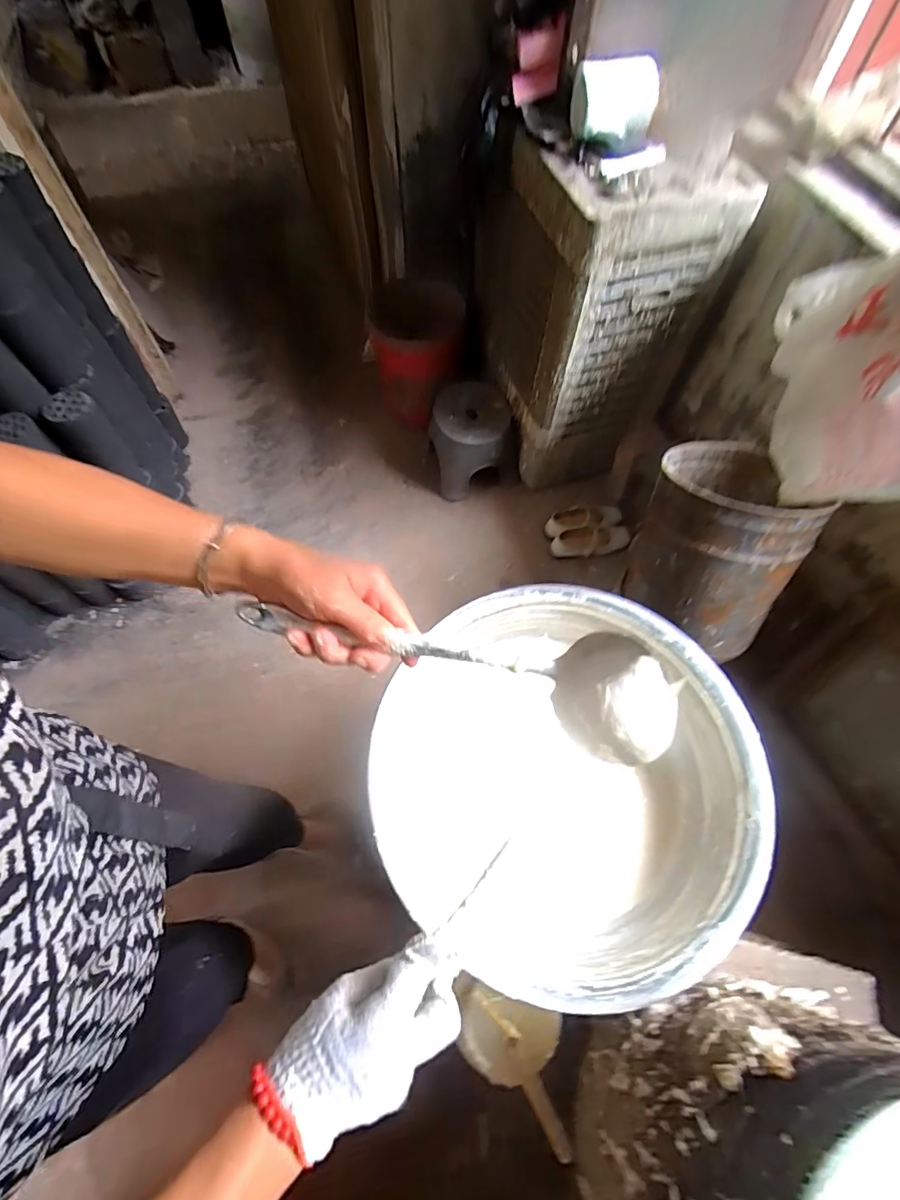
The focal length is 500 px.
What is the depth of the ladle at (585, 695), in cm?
39.4
